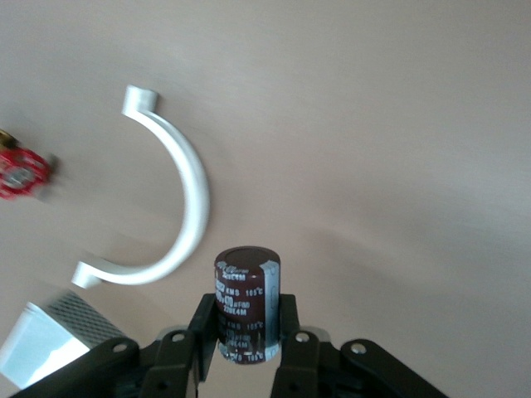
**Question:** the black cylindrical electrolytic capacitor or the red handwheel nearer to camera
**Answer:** the black cylindrical electrolytic capacitor

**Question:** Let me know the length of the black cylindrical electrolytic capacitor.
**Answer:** 2.1 inches

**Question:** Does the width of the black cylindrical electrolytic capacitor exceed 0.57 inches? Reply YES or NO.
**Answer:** YES

